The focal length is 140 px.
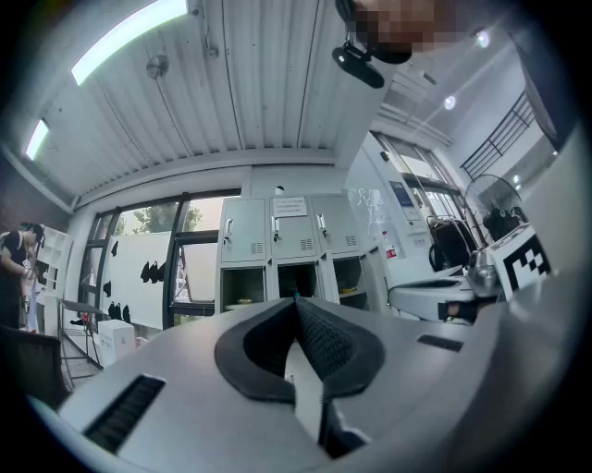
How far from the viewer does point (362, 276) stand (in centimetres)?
77.0

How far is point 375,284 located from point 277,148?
5.968ft

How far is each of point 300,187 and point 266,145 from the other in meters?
0.739

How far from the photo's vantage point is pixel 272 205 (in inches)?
35.43

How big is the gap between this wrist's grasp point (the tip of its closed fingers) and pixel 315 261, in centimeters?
68.0

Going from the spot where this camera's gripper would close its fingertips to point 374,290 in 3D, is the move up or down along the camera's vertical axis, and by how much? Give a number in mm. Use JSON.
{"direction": "down", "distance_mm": 252}

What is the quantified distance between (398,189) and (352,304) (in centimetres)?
183.9

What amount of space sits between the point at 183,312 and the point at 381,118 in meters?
5.754

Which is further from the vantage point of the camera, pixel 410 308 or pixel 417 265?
pixel 417 265

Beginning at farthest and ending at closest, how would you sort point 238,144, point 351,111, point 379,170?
point 379,170
point 238,144
point 351,111

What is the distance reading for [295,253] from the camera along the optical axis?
2.568 feet

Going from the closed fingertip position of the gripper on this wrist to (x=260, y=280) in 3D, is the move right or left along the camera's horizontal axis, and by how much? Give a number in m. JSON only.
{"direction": "left", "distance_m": 0.263}

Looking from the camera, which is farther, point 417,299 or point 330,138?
point 330,138

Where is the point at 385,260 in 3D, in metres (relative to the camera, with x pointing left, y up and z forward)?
(-0.409, -0.132, 0.556)

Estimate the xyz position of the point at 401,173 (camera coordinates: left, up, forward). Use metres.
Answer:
(-2.286, 1.250, 2.402)

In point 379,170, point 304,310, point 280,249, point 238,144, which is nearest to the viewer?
point 304,310

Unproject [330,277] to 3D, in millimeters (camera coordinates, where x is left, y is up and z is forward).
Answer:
(-138, -176, 508)

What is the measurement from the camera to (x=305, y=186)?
1.601 m

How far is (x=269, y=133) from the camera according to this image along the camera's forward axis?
145.9 cm

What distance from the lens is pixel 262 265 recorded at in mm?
738

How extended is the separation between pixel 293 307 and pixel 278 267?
737 mm

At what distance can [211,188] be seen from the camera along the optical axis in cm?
176.8

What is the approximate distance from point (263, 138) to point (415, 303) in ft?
6.282

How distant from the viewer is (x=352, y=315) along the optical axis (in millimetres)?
74

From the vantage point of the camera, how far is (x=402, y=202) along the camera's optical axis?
1.648 m

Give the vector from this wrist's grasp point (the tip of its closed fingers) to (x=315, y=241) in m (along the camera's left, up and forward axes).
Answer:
(-0.120, -0.006, 0.714)

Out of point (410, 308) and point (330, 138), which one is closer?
point (410, 308)
